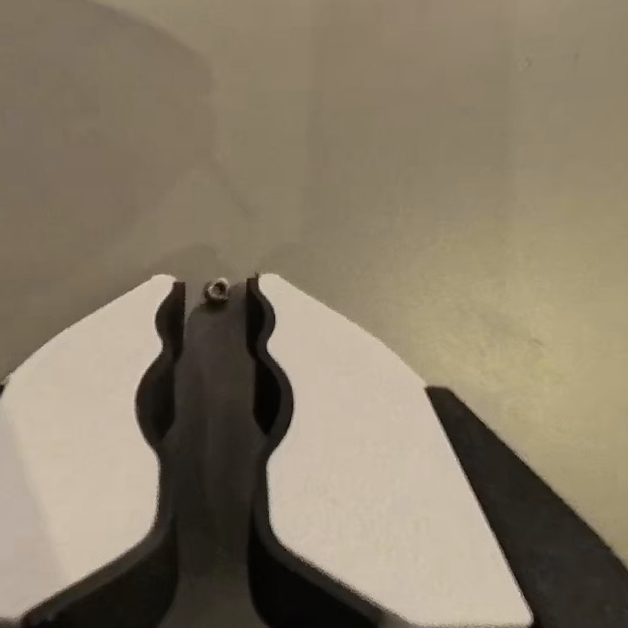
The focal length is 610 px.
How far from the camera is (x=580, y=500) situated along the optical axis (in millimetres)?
152

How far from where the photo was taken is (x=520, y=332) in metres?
0.16

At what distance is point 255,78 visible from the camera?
0.16 metres

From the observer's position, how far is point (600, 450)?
0.15 m

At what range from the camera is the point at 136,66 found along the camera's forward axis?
151 mm

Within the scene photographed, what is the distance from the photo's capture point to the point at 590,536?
0.252 ft

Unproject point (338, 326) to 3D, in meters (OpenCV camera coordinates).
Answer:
(0.003, 0.002, 0.111)

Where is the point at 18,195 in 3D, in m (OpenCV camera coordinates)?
(-0.073, -0.029, 0.141)

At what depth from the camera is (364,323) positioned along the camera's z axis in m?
0.15

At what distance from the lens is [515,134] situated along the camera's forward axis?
0.16 metres

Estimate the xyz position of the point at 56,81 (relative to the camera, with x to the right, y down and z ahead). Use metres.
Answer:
(-0.065, -0.058, 0.147)

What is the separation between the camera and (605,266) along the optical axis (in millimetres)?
163
